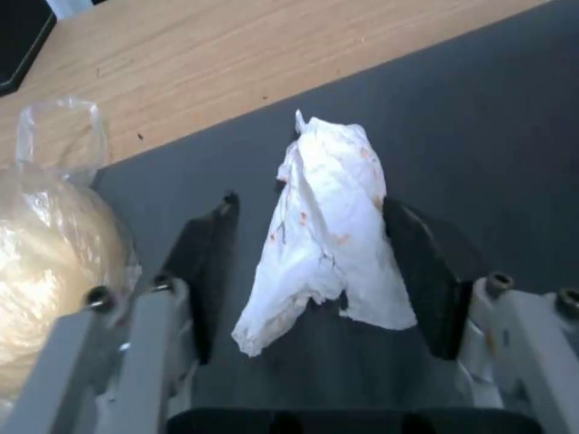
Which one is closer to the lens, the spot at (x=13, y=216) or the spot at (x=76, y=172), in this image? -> The spot at (x=13, y=216).
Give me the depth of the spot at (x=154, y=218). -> About 0.165 m.
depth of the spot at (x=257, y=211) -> About 0.151 m.
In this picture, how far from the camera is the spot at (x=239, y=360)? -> About 0.119 m.
